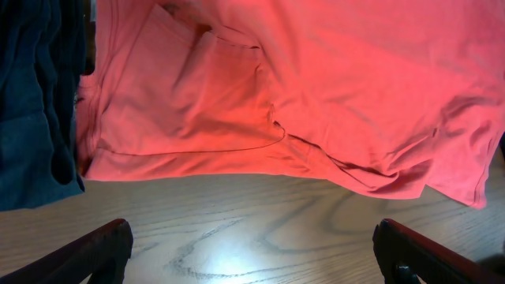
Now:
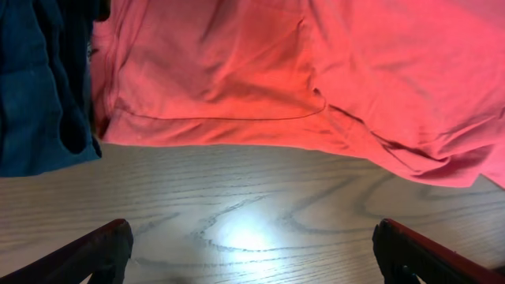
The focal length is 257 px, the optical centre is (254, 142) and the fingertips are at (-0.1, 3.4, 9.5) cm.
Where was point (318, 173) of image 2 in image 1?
[285, 196]
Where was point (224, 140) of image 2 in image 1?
[197, 171]
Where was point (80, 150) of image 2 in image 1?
[68, 182]
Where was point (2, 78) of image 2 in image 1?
[2, 124]
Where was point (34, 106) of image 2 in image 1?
[28, 146]
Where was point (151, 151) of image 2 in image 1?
[130, 185]
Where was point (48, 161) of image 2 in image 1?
[38, 192]
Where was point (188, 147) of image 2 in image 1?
[165, 180]
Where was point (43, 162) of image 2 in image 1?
[33, 194]
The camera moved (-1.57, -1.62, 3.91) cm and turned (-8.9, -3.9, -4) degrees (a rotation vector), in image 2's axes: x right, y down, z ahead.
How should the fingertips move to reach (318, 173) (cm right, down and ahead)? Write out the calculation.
In image 1: (285, 196)
Lens distortion: small
With the camera's turn undone = (285, 196) rotated by (8.9, 3.9, 4) degrees = (300, 158)
Disparity in x = 300 - 318 = -18 px
Pixels from centre = 300 - 254 = 46 px
Depth = (focal length · move right - pixels from centre · move ahead) / disparity = (257 · (-1.57) - 46 · 3.91) / (-18) = (-403.49 - 179.86) / (-18) = -583.35 / (-18) = 32.4 cm
Right of the camera = (x - centre x) · depth / focal length = (318 - 254) · 32.4 / 257 = 8.1 cm
Down from the camera = (y - centre y) · depth / focal length = (173 - 142) · 32.4 / 257 = 3.9 cm
Offset = (right, down, depth) - fingertips = (8.1, 3.9, 32.4) - (-0.1, 3.4, 9.5) = (8.2, 0.5, 22.9) cm
Would the fingertips close on that exact spot? no
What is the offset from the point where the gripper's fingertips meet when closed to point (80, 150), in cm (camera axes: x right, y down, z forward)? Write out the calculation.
In image 1: (68, 182)
Lens distortion: small
With the camera's turn undone = (68, 182) rotated by (8.9, 3.9, 4) degrees = (94, 129)
Disparity in y = 129 - 150 = -21 px
Pixels from centre = 129 - 142 = -13 px
Depth = (focal length · move down - pixels from centre · move ahead) / disparity = (257 · (-1.62) - (-13) · 3.91) / (-21) = (-416.34 - (-50.83)) / (-21) = -365.51 / (-21) = 17.4 cm
Right of the camera = (x - centre x) · depth / focal length = (80 - 254) · 17.4 / 257 = -11.8 cm
Down from the camera = (y - centre y) · depth / focal length = (150 - 142) · 17.4 / 257 = 0.5 cm
Offset = (right, down, depth) - fingertips = (-11.8, 0.5, 17.4) - (-0.1, 3.4, 9.5) = (-11.7, -2.9, 7.9) cm
Would the fingertips close on that exact spot? no
